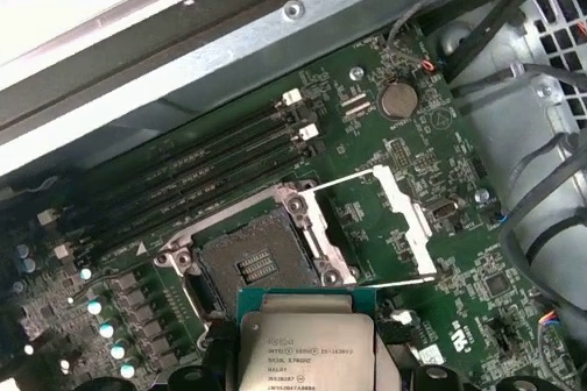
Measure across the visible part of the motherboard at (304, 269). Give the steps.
Physical span ≈ 28.4 cm
Opposite edges: (46, 379), (492, 190)
Span in the image = √((492 − 46)² + (379 − 190)²) = 484 px
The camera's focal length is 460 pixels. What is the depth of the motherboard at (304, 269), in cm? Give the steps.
Depth = focal length × physical span ÷ span in the image = 460 × 28.4 ÷ 484 = 27.0 cm
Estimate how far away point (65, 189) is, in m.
0.264
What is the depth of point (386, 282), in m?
0.269
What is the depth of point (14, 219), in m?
0.266
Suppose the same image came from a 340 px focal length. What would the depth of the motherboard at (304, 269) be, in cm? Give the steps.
Depth = focal length × physical span ÷ span in the image = 340 × 28.4 ÷ 484 = 20.0 cm
